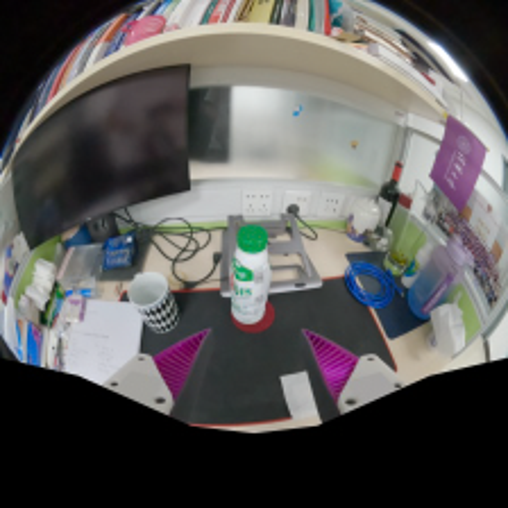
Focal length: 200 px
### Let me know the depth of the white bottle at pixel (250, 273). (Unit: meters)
approximately 0.262 meters

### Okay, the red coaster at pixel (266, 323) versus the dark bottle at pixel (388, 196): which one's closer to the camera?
the red coaster

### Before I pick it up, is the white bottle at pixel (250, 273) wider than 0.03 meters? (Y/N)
Y

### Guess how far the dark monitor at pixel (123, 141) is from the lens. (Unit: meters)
approximately 0.288 meters

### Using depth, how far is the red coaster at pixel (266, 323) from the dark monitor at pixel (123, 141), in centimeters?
approximately 46.9 centimeters

